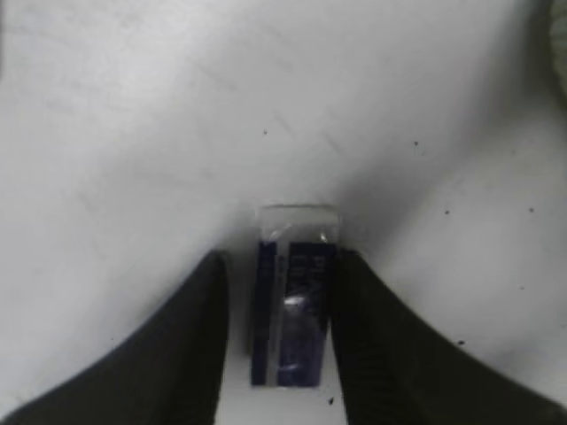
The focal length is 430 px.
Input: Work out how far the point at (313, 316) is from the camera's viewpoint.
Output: Close to 11.1 cm.
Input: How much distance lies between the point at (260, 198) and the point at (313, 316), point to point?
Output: Looks like 3.3 cm.
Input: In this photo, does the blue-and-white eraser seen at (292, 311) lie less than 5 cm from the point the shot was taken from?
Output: No
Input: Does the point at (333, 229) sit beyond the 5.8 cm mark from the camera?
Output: Yes
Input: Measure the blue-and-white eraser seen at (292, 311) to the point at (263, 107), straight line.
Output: Looks like 5.1 cm.
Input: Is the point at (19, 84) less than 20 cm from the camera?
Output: Yes
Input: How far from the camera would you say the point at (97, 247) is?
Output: Depth: 11.1 cm.
